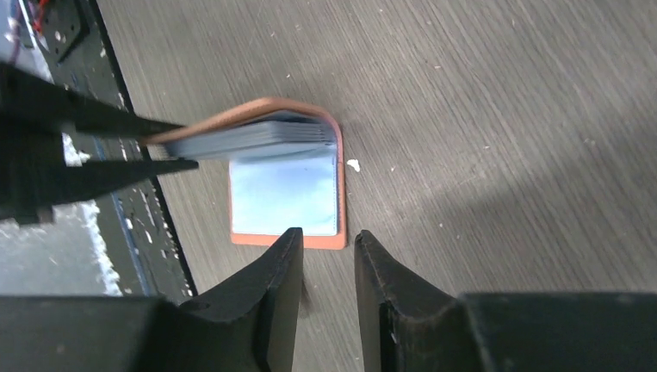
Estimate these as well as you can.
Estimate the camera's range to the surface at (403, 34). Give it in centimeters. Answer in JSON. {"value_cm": 22.4}
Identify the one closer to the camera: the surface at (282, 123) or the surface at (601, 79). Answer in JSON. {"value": "surface at (601, 79)"}
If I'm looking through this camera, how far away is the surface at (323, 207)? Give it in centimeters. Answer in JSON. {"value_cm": 25.9}
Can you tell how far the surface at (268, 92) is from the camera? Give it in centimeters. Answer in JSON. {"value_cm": 28.0}
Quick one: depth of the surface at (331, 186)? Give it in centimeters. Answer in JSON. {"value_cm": 25.5}
